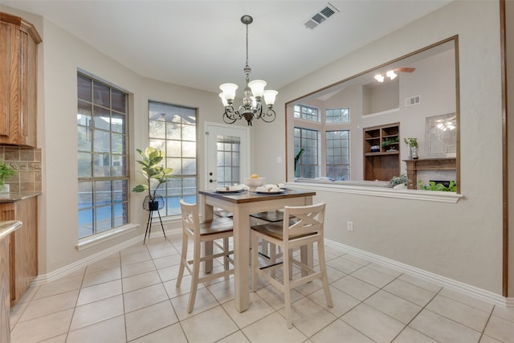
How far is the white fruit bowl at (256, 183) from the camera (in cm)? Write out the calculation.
Edges: (244, 181), (265, 181)
Physical size ≈ 21.2 cm
Size in pixels = 265 - 244 = 21 px
Focal length ≈ 220 px
Depth = focal length × physical size / size in pixels = 220 × 21.2 / 21 = 222.1 cm
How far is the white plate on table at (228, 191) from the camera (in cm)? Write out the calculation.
Edges: (214, 191), (246, 191)
Physical size ≈ 31.1 cm
Size in pixels = 246 - 214 = 32 px
Depth = focal length × physical size / size in pixels = 220 × 31.1 / 32 = 213.8 cm
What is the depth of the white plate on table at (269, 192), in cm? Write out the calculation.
Edges: (255, 192), (283, 192)
Physical size ≈ 26.2 cm
Size in pixels = 283 - 255 = 28 px
Depth = focal length × physical size / size in pixels = 220 × 26.2 / 28 = 205.9 cm
